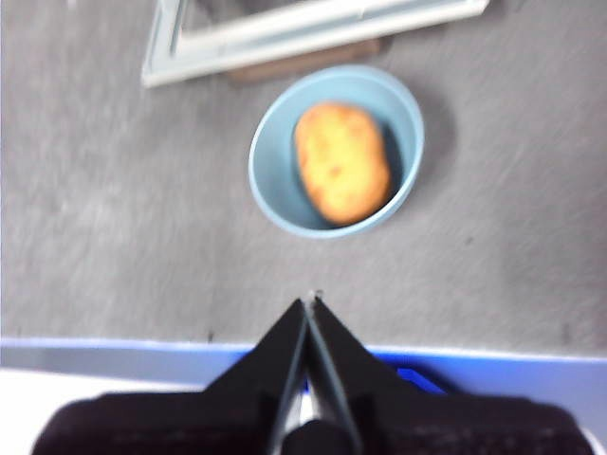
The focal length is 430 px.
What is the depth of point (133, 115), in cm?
43.7
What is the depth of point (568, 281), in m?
0.261
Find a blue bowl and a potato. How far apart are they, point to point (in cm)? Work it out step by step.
Blue bowl: at (365, 87), depth ≈ 29.4 cm
Potato: at (344, 171), depth ≈ 27.1 cm
Offset in the image plane ≈ 6.2 cm
Depth offset = 29.4 - 27.1 = 2.3 cm
Distance = √(offset in the image plane² + depth offset²) = √(6.2² + 2.3²) = 6.6 cm
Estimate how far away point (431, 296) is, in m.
0.287
